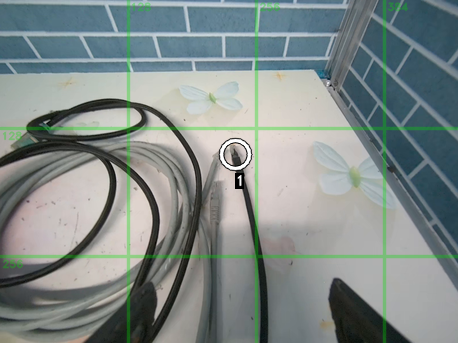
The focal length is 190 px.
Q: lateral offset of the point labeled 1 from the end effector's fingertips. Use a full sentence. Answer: The lateral offset of the point labeled 1 from the gripper fingertips is 0.2 cm to the left.
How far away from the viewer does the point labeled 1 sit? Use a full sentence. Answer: Relative to the camera, the point labeled 1 sits at a depth of 23.8 cm.
